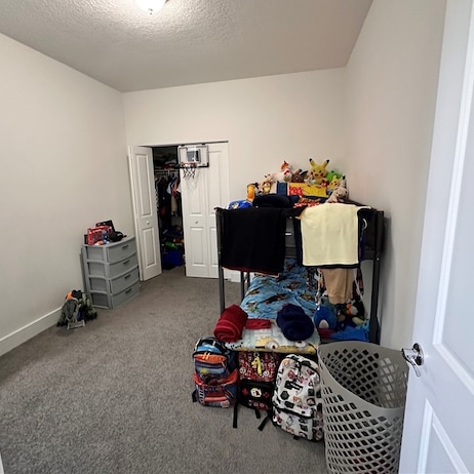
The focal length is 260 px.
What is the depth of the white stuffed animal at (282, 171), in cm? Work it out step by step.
Edge pixels: (269, 174), (292, 174)
Real size ~ 27.8 cm
Size in the image = 292 - 269 = 23 px
Depth = focal length * real size / size in the image = 260 * 27.8 / 23 = 314.3 cm
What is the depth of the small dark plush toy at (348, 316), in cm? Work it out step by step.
Edge pixels: (336, 315), (365, 311)
Real size ~ 19.8 cm
Size in the image = sqrt((365 - 336)**2 + (315 - 311)**2) = 29 px
Depth = focal length * real size / size in the image = 260 * 19.8 / 29 = 177.5 cm
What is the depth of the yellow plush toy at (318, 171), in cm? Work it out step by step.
Edge pixels: (313, 159), (313, 182)
Real size ~ 27.2 cm
Size in the image = 182 - 159 = 23 px
Depth = focal length * real size / size in the image = 260 * 27.2 / 23 = 307.5 cm
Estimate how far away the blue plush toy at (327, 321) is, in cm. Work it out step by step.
Edge pixels: (325, 304), (325, 339)
Real size ~ 24.1 cm
Size in the image = 339 - 304 = 35 px
Depth = focal length * real size / size in the image = 260 * 24.1 / 35 = 179.0 cm
